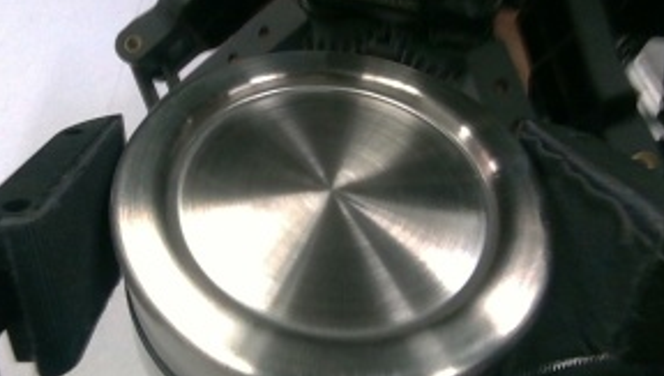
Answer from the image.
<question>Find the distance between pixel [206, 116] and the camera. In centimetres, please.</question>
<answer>9.2</answer>
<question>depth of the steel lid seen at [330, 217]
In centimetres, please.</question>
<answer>8.3</answer>
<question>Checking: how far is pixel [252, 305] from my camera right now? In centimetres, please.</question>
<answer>7.2</answer>
